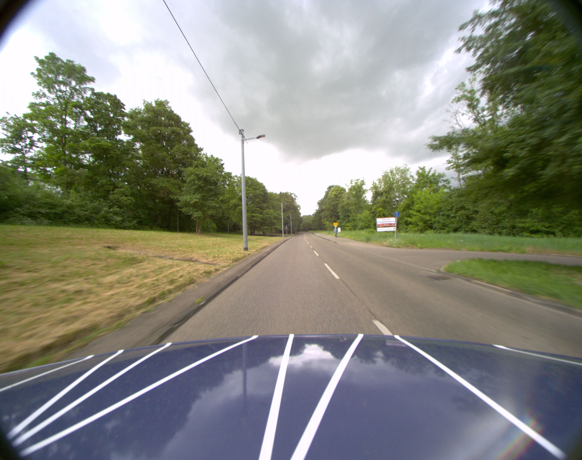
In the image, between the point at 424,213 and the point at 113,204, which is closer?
the point at 113,204

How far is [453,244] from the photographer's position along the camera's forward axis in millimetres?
15738

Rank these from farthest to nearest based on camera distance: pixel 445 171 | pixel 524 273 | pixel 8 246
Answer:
pixel 445 171 → pixel 8 246 → pixel 524 273

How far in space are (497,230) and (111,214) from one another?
42.0 meters

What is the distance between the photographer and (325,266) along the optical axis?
911 cm

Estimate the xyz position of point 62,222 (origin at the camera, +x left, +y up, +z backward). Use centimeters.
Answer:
(1907, 80, -1696)

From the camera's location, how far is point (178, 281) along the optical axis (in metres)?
6.30

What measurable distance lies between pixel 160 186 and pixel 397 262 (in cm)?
2616

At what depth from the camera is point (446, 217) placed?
31409mm

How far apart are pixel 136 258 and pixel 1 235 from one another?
5.75 meters

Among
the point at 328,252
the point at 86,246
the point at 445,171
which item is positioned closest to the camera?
the point at 86,246

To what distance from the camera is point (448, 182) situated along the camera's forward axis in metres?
42.4

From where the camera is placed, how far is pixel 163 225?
29544mm

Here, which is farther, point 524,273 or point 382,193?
point 382,193

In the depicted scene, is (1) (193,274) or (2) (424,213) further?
(2) (424,213)

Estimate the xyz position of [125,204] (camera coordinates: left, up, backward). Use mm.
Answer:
(17004, 2874, -20864)

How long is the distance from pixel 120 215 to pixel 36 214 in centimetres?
650

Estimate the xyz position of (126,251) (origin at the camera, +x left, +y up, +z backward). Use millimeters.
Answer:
(7939, -918, -9792)

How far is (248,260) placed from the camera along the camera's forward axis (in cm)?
1165

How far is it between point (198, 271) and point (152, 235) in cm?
1113

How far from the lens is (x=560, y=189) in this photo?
5.89m

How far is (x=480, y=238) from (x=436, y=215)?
64.8ft

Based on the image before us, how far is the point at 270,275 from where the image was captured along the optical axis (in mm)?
7907
